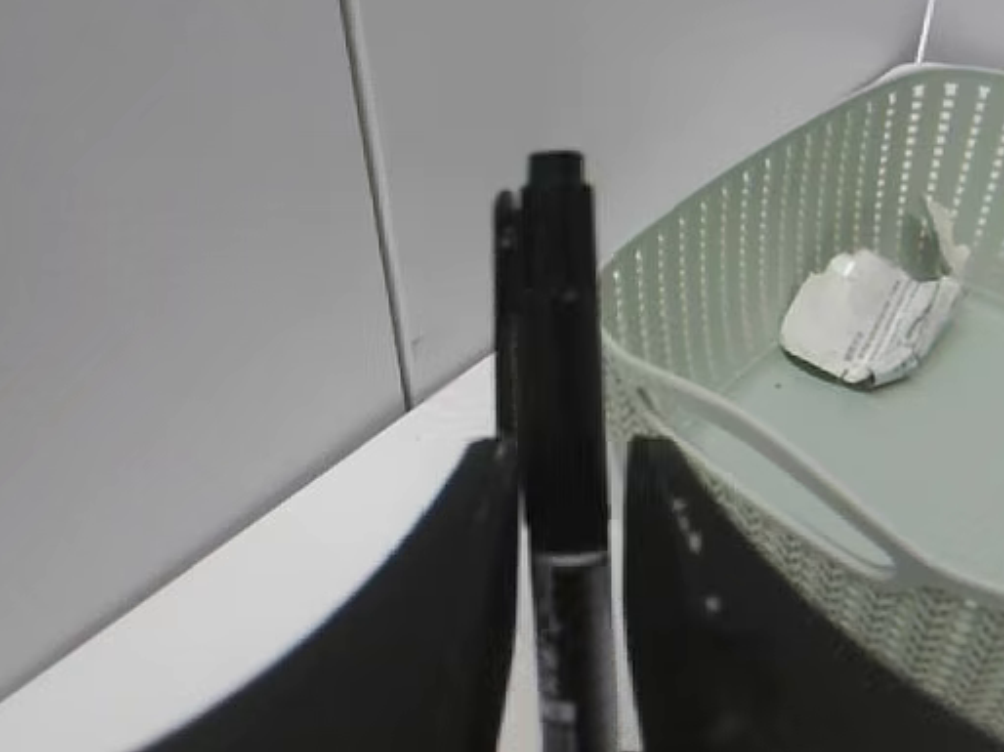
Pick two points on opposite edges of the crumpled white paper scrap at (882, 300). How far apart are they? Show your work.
Physical span ≈ 4.6 cm
Edges: (846, 255), (926, 354)
Apparent span = √((926 − 846)² + (354 − 255)²) = 127 px
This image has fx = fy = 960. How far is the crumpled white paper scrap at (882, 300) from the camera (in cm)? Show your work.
Distance from the camera = focal length × physical span ÷ apparent span = 960 × 4.6 ÷ 127 = 34.8 cm
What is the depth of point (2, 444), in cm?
24.0
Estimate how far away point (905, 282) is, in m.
0.364
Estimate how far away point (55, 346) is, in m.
0.240
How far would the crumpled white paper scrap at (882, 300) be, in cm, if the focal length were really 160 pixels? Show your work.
Distance from the camera = focal length × physical span ÷ apparent span = 160 × 4.6 ÷ 127 = 5.8 cm
